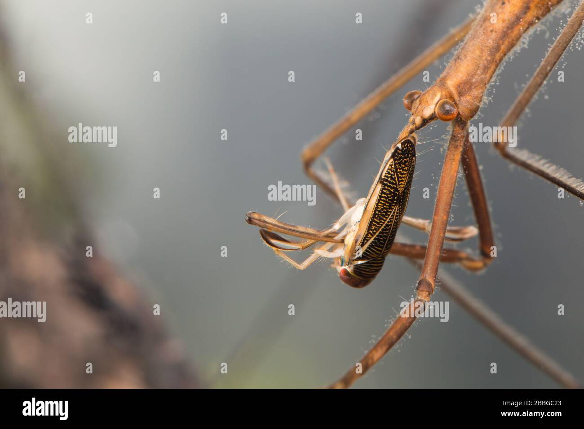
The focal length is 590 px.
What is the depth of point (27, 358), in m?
0.044
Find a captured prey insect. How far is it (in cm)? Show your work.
Pixel: (365, 225)
Edges: (276, 252), (473, 226)
Span in pixels = √((473 - 276)² + (252 - 226)²) = 199 px
True span ≈ 1.1 cm
Depth = focal length × true span / span in pixels = 590 × 1.1 / 199 = 3.3 cm
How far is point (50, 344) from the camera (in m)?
0.045
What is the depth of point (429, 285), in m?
0.033
